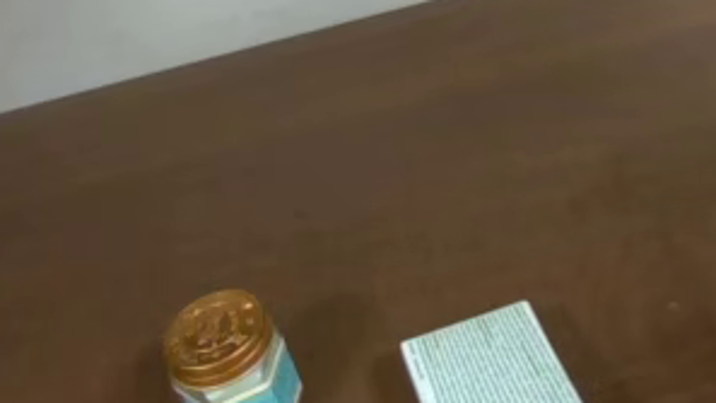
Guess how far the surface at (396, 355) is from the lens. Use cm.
Estimated at 33.0 cm.
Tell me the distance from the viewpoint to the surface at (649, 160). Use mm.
Approximately 387 mm.
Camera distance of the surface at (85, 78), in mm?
Its depth is about 625 mm.
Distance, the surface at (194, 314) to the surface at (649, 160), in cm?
~23.2 cm
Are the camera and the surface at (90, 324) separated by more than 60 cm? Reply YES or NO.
NO
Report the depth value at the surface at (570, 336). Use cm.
Somewhere near 31.4 cm.
